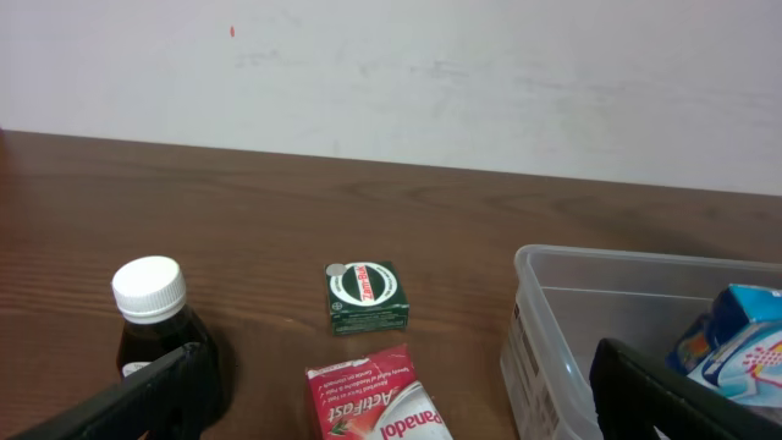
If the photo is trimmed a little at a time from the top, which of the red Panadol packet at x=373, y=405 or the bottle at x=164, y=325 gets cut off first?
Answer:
The bottle.
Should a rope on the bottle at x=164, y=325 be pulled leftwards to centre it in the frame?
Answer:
No.
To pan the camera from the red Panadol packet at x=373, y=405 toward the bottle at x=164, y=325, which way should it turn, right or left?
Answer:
Left.
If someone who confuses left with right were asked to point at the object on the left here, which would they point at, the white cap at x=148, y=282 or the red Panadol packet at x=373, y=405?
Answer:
The red Panadol packet.
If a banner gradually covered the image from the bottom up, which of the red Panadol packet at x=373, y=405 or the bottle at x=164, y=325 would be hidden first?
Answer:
The red Panadol packet.
